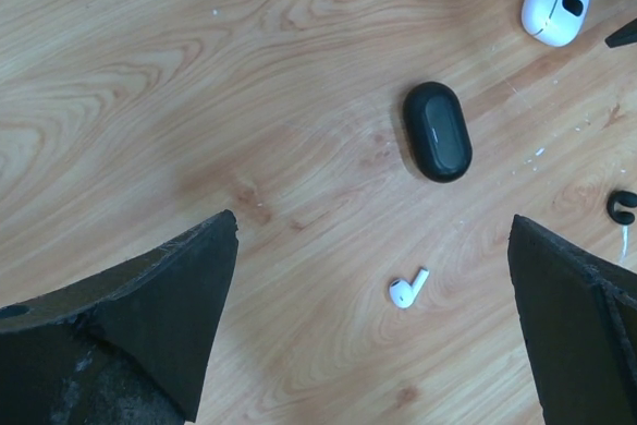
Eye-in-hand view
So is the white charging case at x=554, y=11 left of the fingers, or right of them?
right
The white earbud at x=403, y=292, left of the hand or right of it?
right
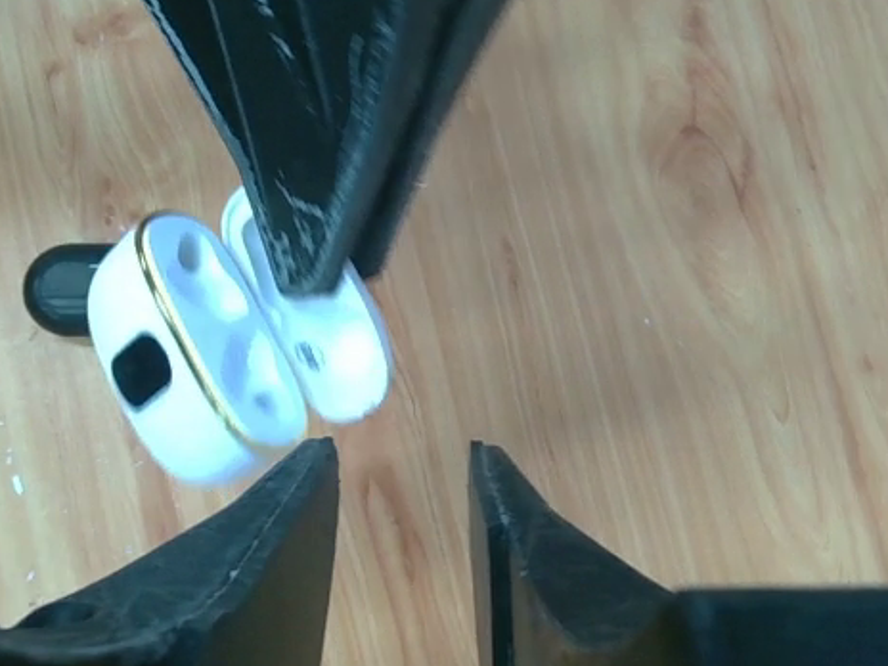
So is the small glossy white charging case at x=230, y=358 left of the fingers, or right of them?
left
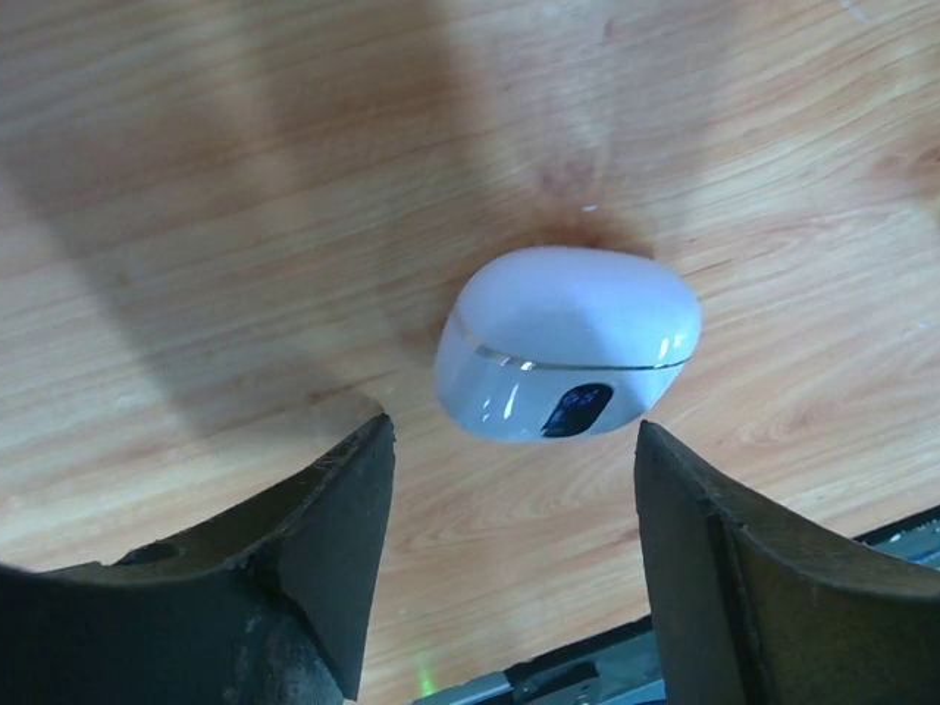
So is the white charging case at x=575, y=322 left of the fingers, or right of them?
right
